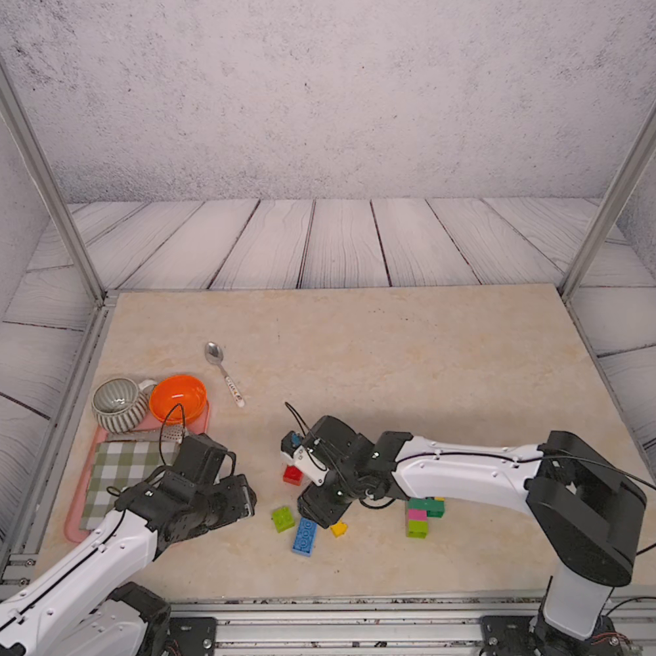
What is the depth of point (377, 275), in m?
1.240
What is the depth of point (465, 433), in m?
1.018
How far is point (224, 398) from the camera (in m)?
1.036
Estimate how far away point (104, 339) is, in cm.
115.6
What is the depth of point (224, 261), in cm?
121.1
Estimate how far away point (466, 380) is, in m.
1.067
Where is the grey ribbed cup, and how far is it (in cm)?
(120, 405), 101.8 cm
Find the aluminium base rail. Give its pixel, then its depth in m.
(350, 631), 0.769 m
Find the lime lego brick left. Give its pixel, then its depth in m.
(284, 519), 0.859 m
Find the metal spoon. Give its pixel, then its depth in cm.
(213, 350), 109.5 cm
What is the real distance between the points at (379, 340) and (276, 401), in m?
0.285
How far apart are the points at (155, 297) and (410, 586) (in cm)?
85.4
